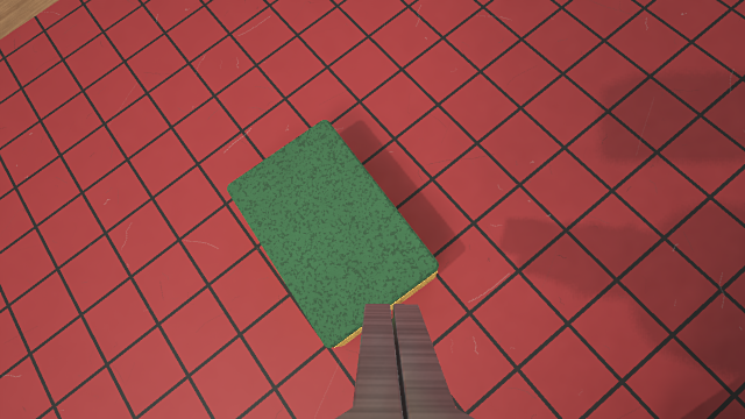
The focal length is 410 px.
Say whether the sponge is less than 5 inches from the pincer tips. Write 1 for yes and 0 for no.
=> 1
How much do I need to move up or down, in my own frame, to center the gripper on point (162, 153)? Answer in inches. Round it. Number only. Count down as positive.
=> -1
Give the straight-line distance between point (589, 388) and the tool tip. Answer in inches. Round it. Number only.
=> 5
